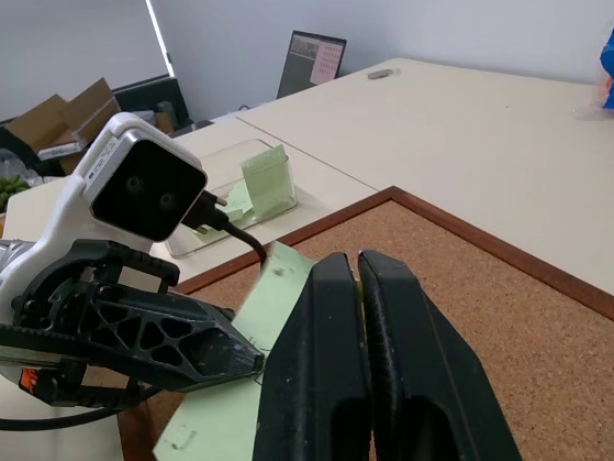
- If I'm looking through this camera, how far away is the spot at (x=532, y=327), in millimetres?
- 260mm
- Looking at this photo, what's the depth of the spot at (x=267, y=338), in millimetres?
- 140mm
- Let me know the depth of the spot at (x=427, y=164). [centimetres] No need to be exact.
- 50cm
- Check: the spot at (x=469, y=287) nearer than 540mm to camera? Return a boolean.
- True
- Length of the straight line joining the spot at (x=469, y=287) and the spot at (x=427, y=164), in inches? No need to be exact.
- 9in
